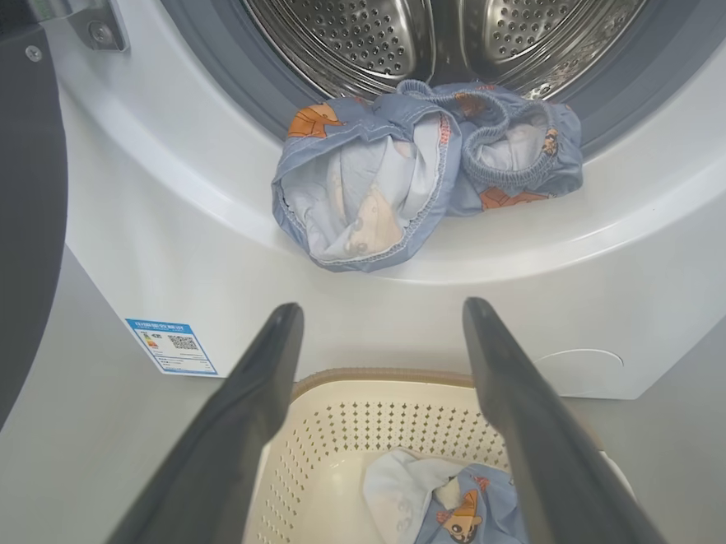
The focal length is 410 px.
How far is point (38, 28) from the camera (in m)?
0.189
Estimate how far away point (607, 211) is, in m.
0.298
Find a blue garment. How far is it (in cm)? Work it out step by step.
Pixel: (458, 150)
Edges: (273, 205), (579, 126)
Apparent size = √((579 - 273)² + (205 - 126)²) = 316 px
Real size ≈ 20.4 cm
Depth = focal length · real size / apparent size = 410 · 20.4 / 316 = 26.5 cm
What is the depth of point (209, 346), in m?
0.419
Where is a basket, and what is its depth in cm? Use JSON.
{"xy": [364, 411], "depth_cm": 39.3}
